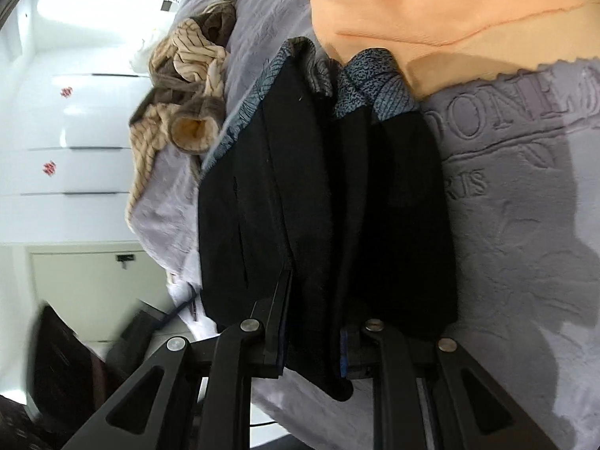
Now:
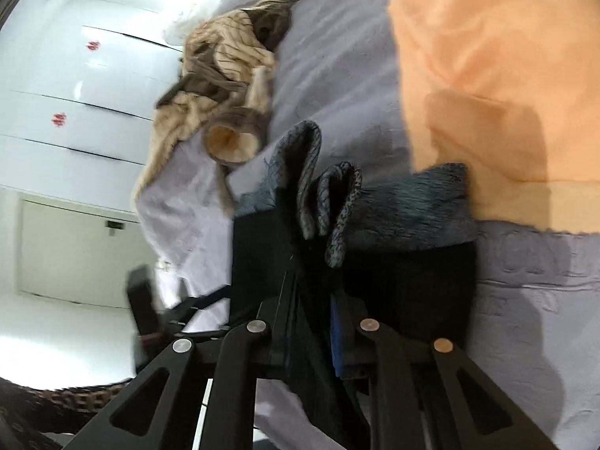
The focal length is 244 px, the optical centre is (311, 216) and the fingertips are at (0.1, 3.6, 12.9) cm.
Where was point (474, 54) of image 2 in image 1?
out of view
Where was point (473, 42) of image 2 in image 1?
out of view
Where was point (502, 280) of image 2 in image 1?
[468, 149]
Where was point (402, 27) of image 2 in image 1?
out of view
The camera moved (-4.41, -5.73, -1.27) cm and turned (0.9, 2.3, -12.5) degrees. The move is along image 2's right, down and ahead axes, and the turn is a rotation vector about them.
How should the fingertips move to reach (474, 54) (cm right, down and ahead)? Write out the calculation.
In image 1: out of view, so can't triangulate
Depth ≈ 12.5 cm
Right of the camera ≈ 12.7 cm
Down from the camera ≈ -12.7 cm
Offset = (right, down, depth) − fingertips = (12.7, -12.7, 12.5) − (0.1, 3.6, 12.9) = (12.6, -16.3, -0.4) cm
Between the fingers? no
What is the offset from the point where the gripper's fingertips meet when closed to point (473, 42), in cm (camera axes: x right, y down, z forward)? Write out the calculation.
In image 1: out of view, so can't triangulate
Depth ≈ 12.4 cm
Right of the camera ≈ 13.0 cm
Down from the camera ≈ -14.0 cm
Offset = (right, down, depth) − fingertips = (13.0, -14.0, 12.4) − (0.1, 3.6, 12.9) = (12.9, -17.6, -0.5) cm
Between the fingers? no
